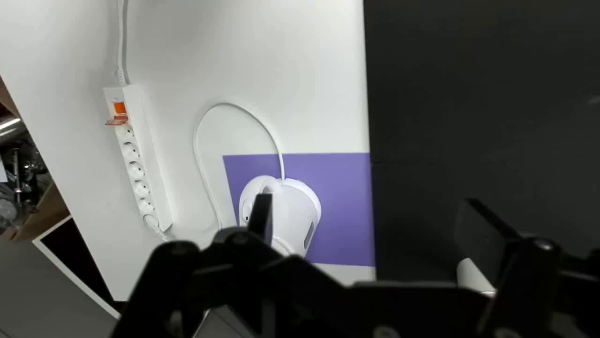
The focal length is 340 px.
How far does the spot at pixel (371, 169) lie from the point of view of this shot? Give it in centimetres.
About 63.7 centimetres
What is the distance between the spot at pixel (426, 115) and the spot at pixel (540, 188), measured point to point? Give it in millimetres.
About 232 millimetres
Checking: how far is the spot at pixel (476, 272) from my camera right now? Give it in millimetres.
About 634 millimetres
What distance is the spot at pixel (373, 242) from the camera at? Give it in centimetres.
About 70.2 centimetres
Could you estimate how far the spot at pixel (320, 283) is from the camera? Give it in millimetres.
About 88 millimetres
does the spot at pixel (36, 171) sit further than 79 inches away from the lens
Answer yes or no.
No
